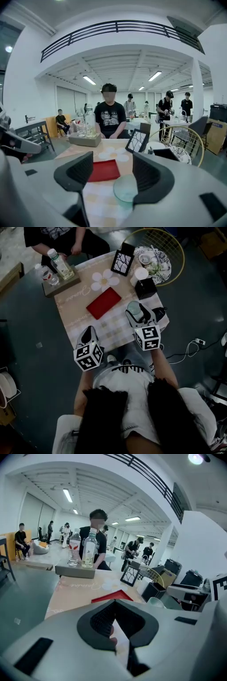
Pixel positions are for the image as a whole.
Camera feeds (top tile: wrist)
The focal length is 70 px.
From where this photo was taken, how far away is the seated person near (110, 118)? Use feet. 3
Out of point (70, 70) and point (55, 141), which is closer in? point (55, 141)
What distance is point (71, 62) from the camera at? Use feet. 6
